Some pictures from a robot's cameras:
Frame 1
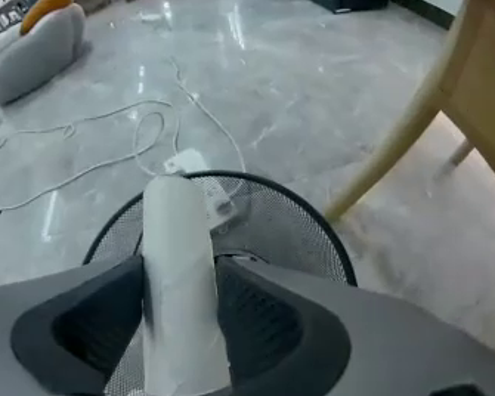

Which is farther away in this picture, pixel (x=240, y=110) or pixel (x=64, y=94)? Between pixel (x=240, y=110) and pixel (x=64, y=94), the object deeper in the scene is pixel (x=64, y=94).
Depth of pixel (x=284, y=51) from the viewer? From the look of it, pixel (x=284, y=51) is 78.1 centimeters from the camera.
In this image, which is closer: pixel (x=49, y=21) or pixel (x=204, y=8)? Comparing pixel (x=49, y=21) with pixel (x=204, y=8), the nearer to the camera is pixel (x=49, y=21).
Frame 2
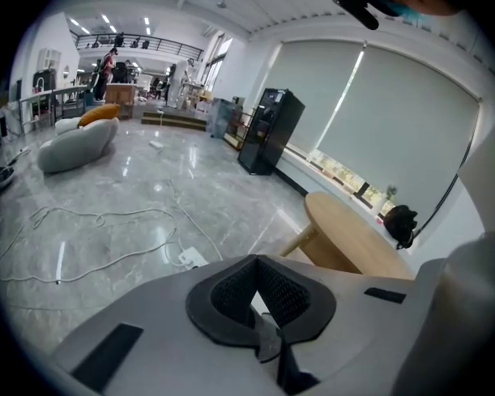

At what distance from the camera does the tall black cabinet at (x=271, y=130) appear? The distance from the camera to the tall black cabinet at (x=271, y=130) is 119.9 centimeters.
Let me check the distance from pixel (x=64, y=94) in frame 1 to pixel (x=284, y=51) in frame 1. The straight-line distance between pixel (x=64, y=94) in frame 1 and pixel (x=284, y=51) in frame 1 is 109.1 centimeters.
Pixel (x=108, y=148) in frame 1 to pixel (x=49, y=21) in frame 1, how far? Going straight from pixel (x=108, y=148) in frame 1 to pixel (x=49, y=21) in frame 1 covers 99.5 centimeters.
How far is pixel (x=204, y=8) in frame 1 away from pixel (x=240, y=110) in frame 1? Going straight from pixel (x=204, y=8) in frame 1 to pixel (x=240, y=110) in frame 1 covers 118.2 centimeters.
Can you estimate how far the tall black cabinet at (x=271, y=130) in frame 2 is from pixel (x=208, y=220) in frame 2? The distance from pixel (x=208, y=220) in frame 2 to the tall black cabinet at (x=271, y=130) in frame 2 is 110.1 centimeters.
